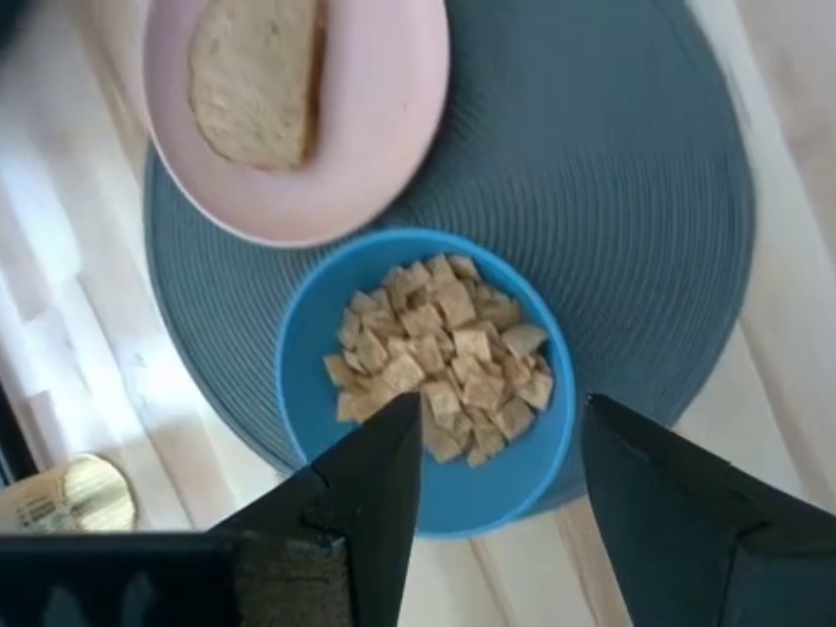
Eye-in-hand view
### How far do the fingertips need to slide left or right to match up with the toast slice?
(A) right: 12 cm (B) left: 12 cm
(B) left: 12 cm

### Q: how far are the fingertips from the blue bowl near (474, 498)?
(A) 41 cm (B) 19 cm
(B) 19 cm

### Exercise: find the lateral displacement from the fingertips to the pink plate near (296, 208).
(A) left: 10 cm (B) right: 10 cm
(A) left: 10 cm

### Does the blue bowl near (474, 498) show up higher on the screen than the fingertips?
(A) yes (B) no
(B) no

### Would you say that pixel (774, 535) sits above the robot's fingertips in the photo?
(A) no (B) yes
(A) no

